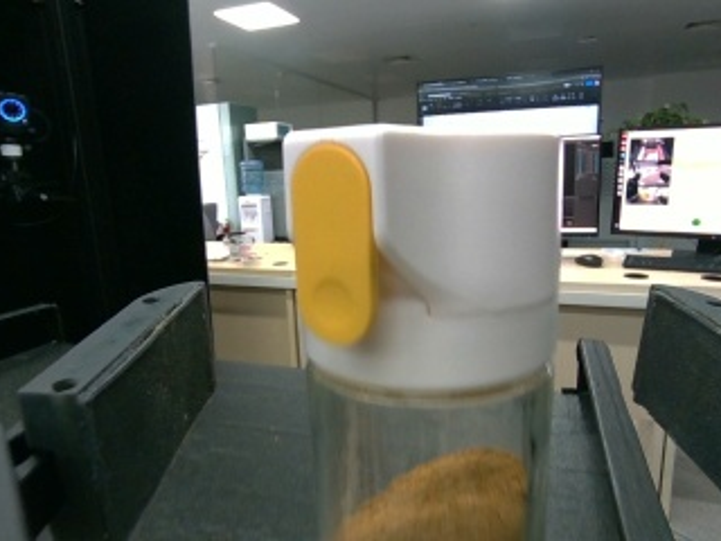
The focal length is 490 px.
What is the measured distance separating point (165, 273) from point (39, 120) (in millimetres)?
481

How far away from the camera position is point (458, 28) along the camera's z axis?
14.067ft

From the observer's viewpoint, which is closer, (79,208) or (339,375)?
(339,375)

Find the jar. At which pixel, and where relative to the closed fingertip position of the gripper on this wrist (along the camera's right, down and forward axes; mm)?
(429, 339), offset (0, 3, -25)

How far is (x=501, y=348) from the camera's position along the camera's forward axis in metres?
0.09

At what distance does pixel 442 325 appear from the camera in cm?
8.7

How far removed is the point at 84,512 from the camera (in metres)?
0.07

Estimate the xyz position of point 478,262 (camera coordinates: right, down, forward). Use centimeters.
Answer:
(2.1, -0.1, 8.5)

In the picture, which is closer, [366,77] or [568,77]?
[568,77]

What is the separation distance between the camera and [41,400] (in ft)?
0.21

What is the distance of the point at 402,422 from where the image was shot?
0.09 m

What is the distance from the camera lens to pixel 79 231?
4.231ft

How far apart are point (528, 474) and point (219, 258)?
174.9 cm

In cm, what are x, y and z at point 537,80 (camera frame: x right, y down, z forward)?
(139.4, -149.8, 380.2)

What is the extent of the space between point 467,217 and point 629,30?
5201 millimetres

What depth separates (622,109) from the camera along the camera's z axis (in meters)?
5.24

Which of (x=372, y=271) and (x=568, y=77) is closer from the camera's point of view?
(x=372, y=271)

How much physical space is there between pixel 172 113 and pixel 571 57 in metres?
4.76
